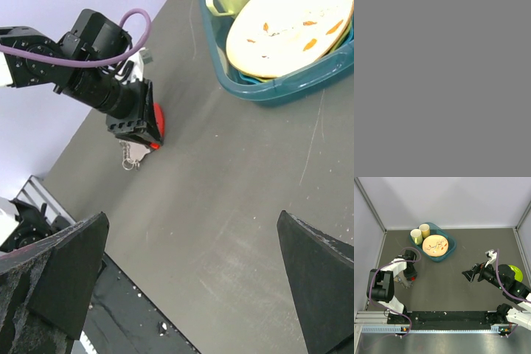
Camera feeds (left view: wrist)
At what distance from the camera does point (x=301, y=229) appear? Use centimetres. Answer in JSON. -> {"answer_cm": 11.5}
How far off is point (x=175, y=23) from whoever took this picture? Use centimetres. Answer in JSON. -> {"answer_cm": 72.7}
Which has more distance from the camera: point (x=205, y=322) or point (x=211, y=69)? Answer in JSON. -> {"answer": "point (x=211, y=69)"}
Could you figure out which of point (x=317, y=194) and point (x=102, y=152) is farther away? Answer in JSON. -> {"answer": "point (x=102, y=152)"}
Guess how far point (x=347, y=149) is from the lens. Use centimetres. Answer in JSON. -> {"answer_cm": 37.4}
Straight-line distance, point (x=102, y=152) to point (x=317, y=194)? Use centimetres. Answer in JSON. -> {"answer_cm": 47.0}
